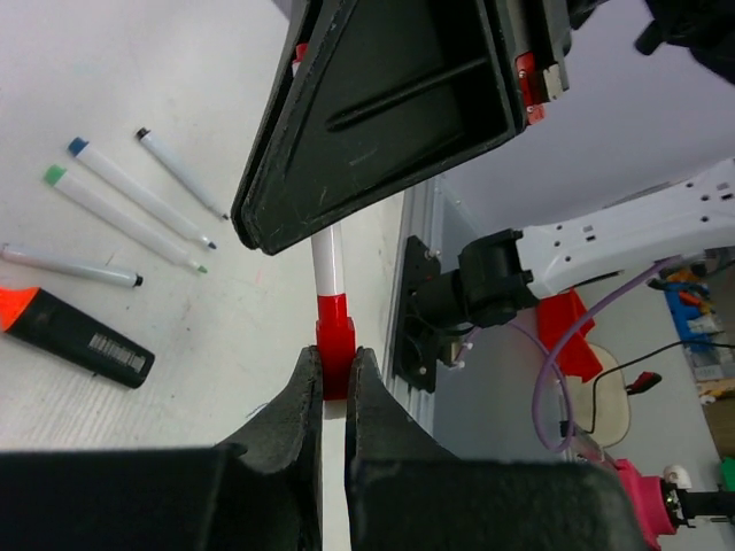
What's the end-to-end length of the small red plastic cap at pixel (335, 327), in centimetres? Just the number.
3.3
So how far away from us is the blue cap at pixel (77, 144) in this picture, in centimetres? Just the number.
27.8
Guess how far the small red plastic cap at pixel (335, 327) is from the lens. Answer in centimetres. Just the number.
14.3
Next, the distance between the small red plastic cap at pixel (335, 327) and the blue cap at pixel (77, 144). Answer in centimetres. Just the number.
24.2
Looking at the picture, what's the actual width of the small red plastic cap at pixel (335, 327), in centimetres? Just the number.
1.2
